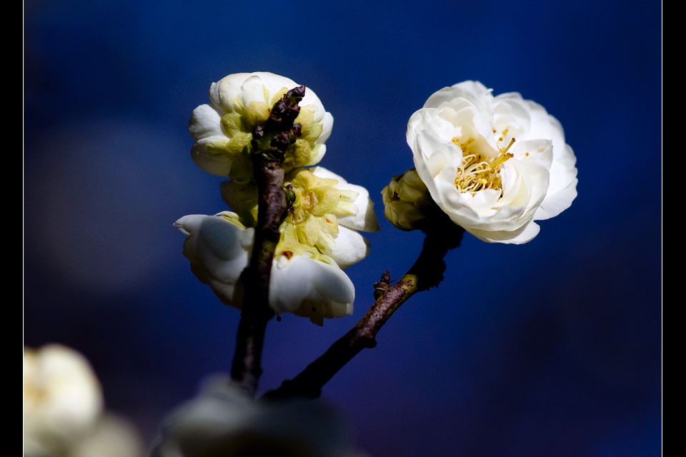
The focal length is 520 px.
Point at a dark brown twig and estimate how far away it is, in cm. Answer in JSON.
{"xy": [265, 235], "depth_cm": 6.1}
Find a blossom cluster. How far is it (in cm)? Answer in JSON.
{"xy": [307, 216], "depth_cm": 7.0}
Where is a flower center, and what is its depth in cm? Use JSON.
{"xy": [479, 168], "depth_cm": 7.6}
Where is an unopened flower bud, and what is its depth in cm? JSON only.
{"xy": [406, 201], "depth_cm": 7.5}
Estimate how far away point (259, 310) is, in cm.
6.0
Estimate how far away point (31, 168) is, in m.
0.10
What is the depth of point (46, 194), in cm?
9.6
